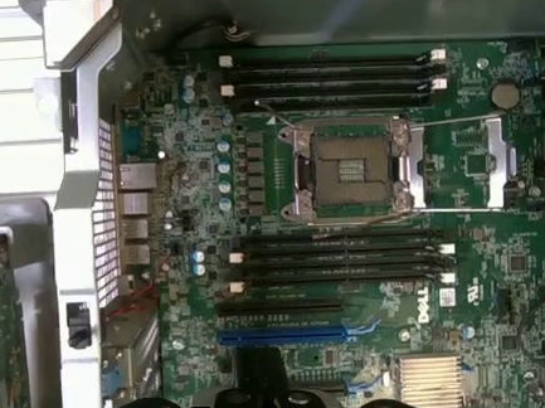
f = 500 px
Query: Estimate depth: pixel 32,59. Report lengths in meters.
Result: 0.362 meters.
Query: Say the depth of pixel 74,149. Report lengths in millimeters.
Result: 215 millimeters.
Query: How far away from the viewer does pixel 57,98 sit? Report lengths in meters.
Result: 0.214 meters.
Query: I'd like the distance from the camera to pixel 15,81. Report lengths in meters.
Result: 0.360 meters.
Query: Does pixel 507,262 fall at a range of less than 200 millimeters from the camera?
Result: No.
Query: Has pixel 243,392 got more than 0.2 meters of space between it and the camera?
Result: No.
